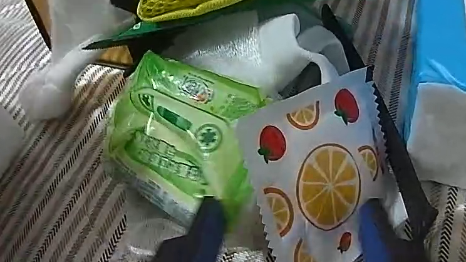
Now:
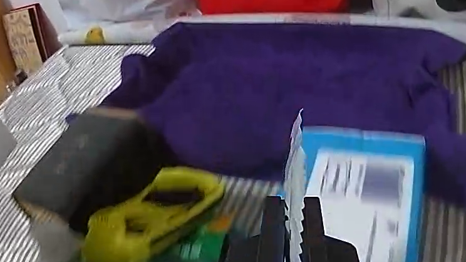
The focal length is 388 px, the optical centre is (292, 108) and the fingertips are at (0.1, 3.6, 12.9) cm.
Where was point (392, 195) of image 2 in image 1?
out of view
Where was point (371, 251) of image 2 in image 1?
out of view
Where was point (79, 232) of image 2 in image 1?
[124, 7]
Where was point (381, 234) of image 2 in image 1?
out of view
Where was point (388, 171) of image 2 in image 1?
out of view
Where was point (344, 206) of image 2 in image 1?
out of view
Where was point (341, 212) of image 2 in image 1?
out of view
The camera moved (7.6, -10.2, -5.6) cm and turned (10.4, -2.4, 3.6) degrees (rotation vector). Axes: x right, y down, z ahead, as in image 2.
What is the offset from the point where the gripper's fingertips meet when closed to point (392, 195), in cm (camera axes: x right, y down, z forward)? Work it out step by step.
Match in image 1: out of view, so can't triangulate
Depth by eye ≈ 22.1 cm
Right of the camera ≈ 5.9 cm
Down from the camera ≈ 5.2 cm
Offset = (right, down, depth) - fingertips = (5.9, 5.2, 22.1) - (0.1, 3.6, 12.9) = (5.8, 1.6, 9.2) cm
Is that point where the fingertips would close? no
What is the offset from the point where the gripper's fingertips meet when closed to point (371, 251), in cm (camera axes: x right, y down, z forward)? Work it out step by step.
Match in image 1: out of view, so can't triangulate
Depth by eye ≈ 19.4 cm
Right of the camera ≈ 4.2 cm
Down from the camera ≈ 7.6 cm
Offset = (right, down, depth) - fingertips = (4.2, 7.6, 19.4) - (0.1, 3.6, 12.9) = (4.1, 4.0, 6.5) cm
Is that point where the fingertips would close? no
